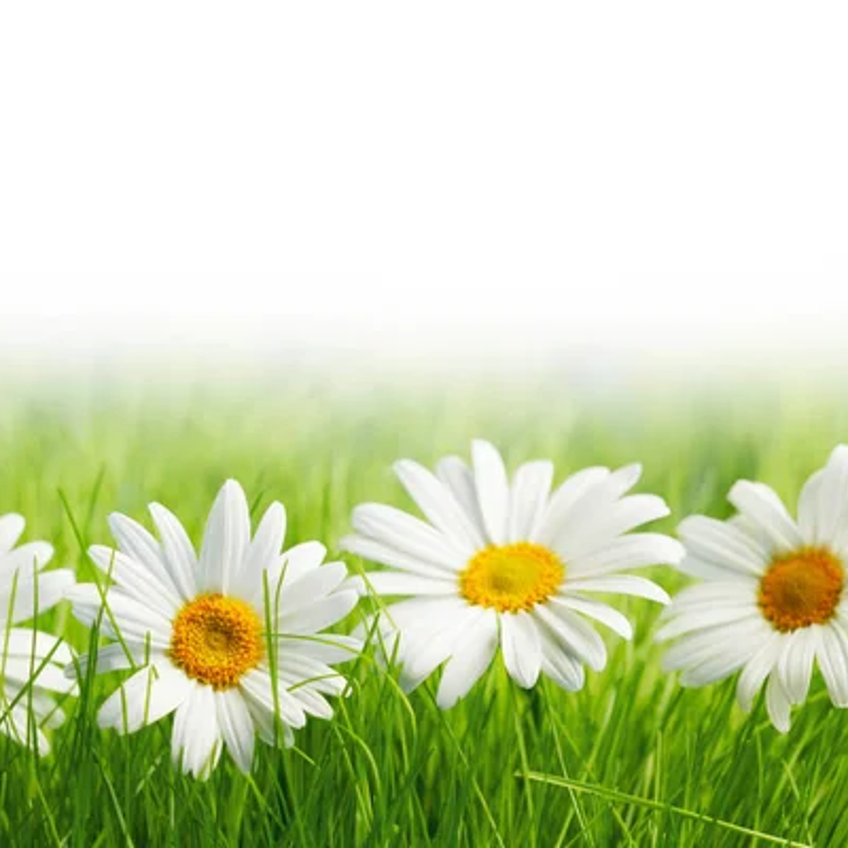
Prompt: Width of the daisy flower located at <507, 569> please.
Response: 0.050 meters.

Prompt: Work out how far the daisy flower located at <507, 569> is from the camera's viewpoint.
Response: 0.375 meters.

